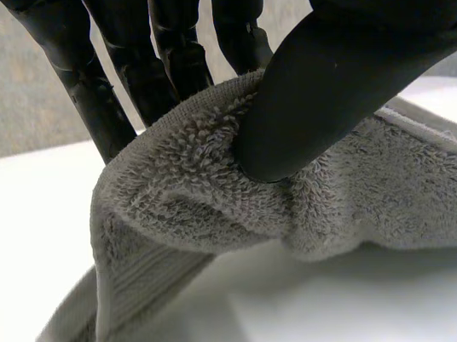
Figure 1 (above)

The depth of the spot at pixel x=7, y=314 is 0.230 m.
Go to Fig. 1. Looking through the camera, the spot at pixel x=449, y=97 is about 0.678 m away.
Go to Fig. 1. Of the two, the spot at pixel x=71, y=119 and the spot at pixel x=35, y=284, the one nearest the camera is the spot at pixel x=35, y=284.
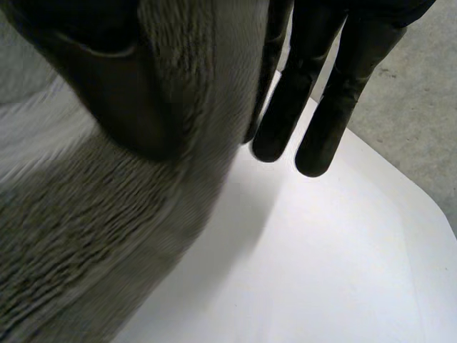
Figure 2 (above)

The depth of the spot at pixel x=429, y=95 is 0.451 m.
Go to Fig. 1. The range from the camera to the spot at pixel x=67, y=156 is 0.586 m.
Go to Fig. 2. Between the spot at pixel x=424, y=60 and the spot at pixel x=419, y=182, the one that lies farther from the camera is the spot at pixel x=419, y=182.
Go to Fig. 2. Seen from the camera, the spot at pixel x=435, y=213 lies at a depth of 0.450 m.
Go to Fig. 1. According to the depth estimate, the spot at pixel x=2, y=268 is 0.281 m from the camera.
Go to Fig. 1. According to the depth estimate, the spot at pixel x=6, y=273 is 0.274 m from the camera.
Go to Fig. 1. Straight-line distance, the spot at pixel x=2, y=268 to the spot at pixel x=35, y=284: 0.049 m.
